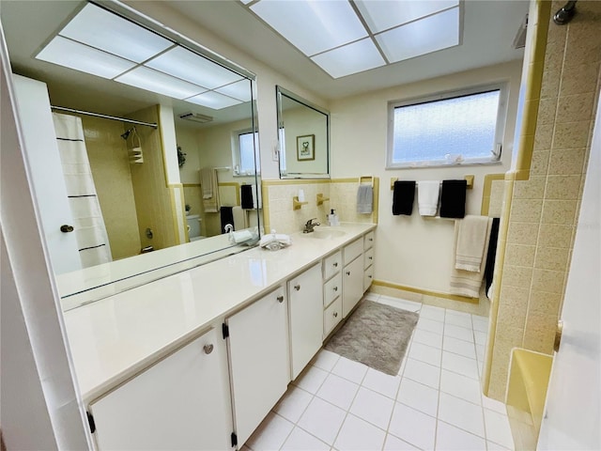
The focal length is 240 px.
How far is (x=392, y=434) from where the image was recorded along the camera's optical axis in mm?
1235

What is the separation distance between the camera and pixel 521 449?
108 cm

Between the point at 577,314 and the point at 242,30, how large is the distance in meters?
1.90

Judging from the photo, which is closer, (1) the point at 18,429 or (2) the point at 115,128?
(1) the point at 18,429

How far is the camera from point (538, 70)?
3.52 ft

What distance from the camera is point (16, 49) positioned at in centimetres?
87

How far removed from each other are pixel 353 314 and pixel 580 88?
206 cm

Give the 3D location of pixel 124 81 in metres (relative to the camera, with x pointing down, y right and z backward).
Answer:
(-0.72, -0.87, -1.20)

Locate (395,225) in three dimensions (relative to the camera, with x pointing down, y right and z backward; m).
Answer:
(-0.01, 1.02, -2.59)

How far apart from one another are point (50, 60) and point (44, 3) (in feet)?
0.64

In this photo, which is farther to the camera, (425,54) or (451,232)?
(451,232)

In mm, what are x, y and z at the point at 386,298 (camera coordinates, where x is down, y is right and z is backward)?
(806, 952, -2672)

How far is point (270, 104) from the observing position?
1.97 meters

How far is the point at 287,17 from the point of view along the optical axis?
137 cm

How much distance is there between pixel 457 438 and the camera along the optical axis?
1208 millimetres

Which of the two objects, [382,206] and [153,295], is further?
[382,206]

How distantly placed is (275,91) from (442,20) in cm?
120

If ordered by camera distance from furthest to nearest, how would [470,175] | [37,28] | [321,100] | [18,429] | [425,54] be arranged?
[321,100] → [470,175] → [425,54] → [37,28] → [18,429]

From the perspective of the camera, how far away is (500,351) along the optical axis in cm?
134

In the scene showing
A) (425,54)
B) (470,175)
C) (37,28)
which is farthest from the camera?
(470,175)

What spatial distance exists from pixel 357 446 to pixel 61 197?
177 cm

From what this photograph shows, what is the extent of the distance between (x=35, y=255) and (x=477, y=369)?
2252mm

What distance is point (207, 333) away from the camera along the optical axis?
0.88m
